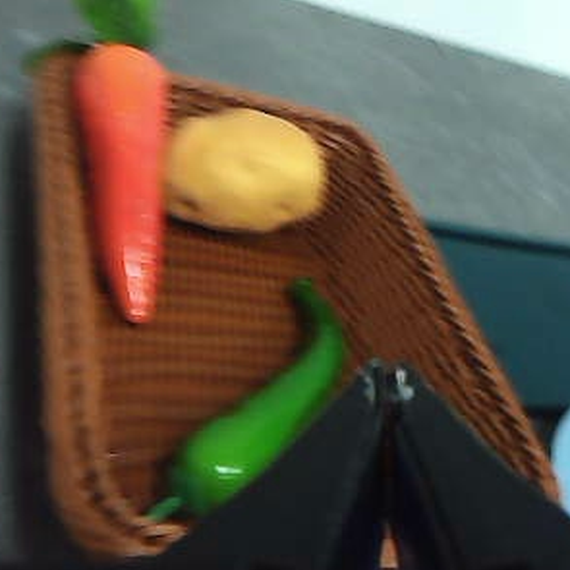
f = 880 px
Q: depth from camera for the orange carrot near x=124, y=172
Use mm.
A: 402
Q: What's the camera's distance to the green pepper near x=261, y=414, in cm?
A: 34.1
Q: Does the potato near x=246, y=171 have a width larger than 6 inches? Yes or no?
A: No.
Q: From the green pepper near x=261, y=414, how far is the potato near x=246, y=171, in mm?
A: 140
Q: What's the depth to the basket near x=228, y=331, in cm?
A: 41.6
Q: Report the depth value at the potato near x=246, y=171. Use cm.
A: 43.7
